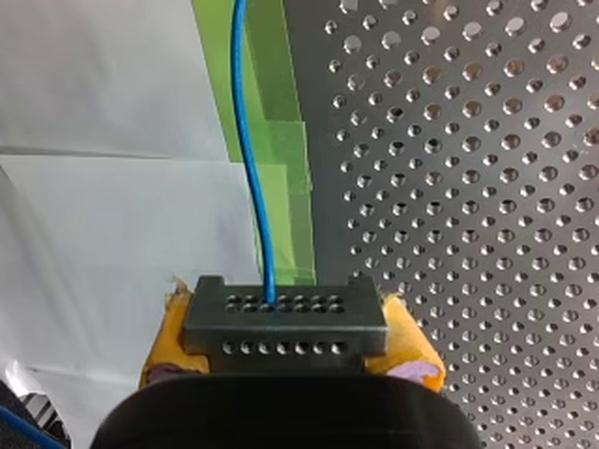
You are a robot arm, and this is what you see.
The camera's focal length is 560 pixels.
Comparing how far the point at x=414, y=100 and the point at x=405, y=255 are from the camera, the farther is the point at x=405, y=255.
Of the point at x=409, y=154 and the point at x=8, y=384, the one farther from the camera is the point at x=8, y=384.
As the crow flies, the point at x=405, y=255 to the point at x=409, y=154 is 7.1cm.
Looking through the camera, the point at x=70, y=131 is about 38.1cm away.
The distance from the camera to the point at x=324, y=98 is 32.3cm.
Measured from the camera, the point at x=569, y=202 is 32.5cm away.
